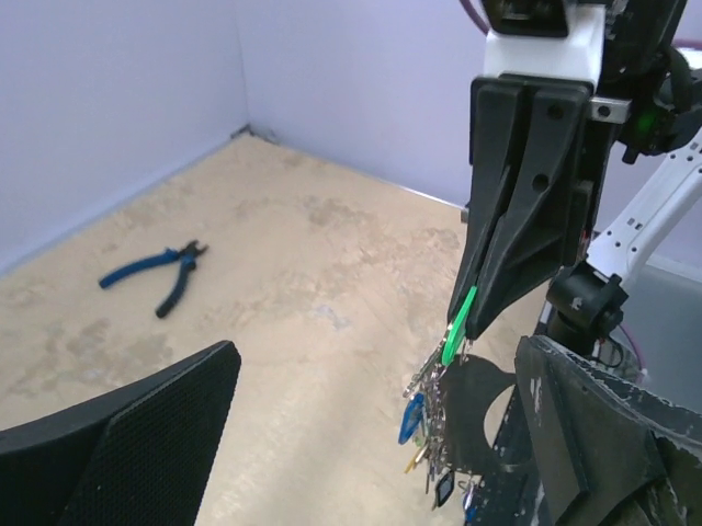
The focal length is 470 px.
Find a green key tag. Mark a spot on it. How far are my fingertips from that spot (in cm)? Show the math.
Where the fingertips would meet: pixel (383, 343), depth: about 14.8 cm
Green key tag: pixel (457, 328), depth: about 22.0 cm
Ahead = object depth - fingertip depth = 22.0 - 14.8 = 7.2 cm
Right of the fingertips: about 3.1 cm
Down from the fingertips: about 0.5 cm
Total distance = sqrt(ahead^2 + right^2 + down^2) = sqrt(7.2^2 + 3.1^2 + 0.5^2) = 7.9 cm
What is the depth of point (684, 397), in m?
0.619
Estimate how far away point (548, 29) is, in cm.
22.3
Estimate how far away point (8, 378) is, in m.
0.555
